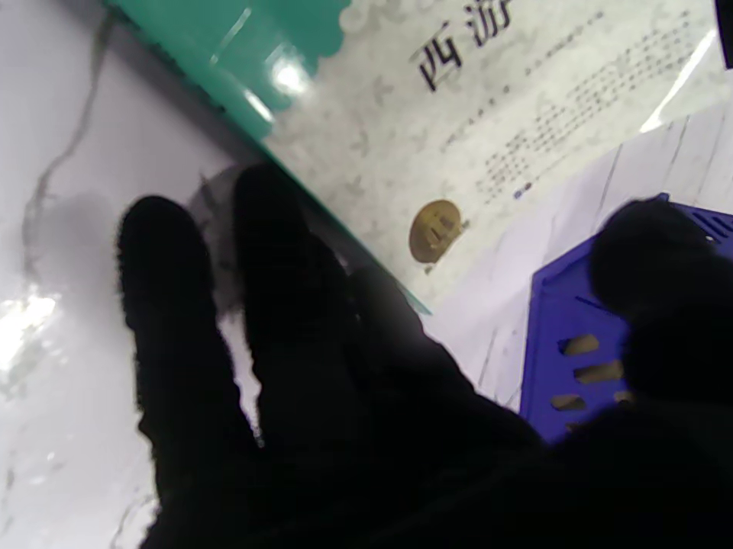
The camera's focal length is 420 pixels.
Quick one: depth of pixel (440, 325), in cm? Pixel (440, 325) sits about 19.4 cm away.
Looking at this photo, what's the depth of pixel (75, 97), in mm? That's 91 mm.
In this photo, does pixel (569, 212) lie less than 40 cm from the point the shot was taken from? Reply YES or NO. YES
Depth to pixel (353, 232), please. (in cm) 13.6 cm or so.
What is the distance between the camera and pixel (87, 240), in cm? Its depth is about 10.0 cm.
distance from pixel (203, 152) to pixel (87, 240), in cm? Somewhere around 3.5 cm.
